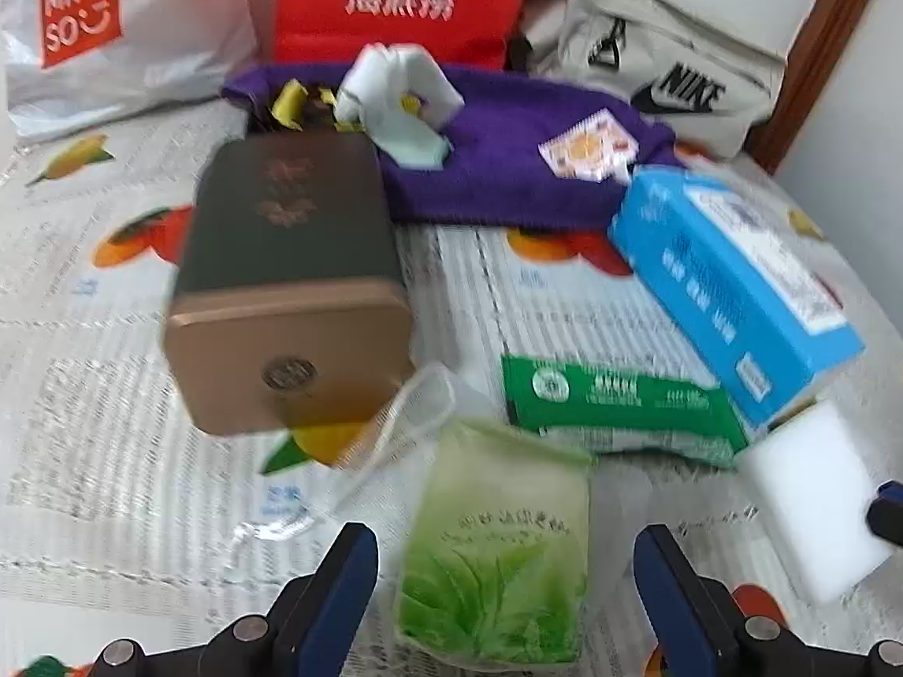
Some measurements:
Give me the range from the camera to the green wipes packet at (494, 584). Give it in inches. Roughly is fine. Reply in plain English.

In this image, the depth of the green wipes packet at (494, 584) is roughly 5 inches.

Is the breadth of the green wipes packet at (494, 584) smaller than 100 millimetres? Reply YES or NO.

YES

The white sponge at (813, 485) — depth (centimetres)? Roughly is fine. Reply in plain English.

The depth of the white sponge at (813, 485) is 18 centimetres.

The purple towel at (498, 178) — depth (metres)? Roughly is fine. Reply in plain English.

The camera is separated from the purple towel at (498, 178) by 0.24 metres.

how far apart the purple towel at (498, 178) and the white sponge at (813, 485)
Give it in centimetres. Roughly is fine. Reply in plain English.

The 3D distance between the purple towel at (498, 178) and the white sponge at (813, 485) comes to 22 centimetres.

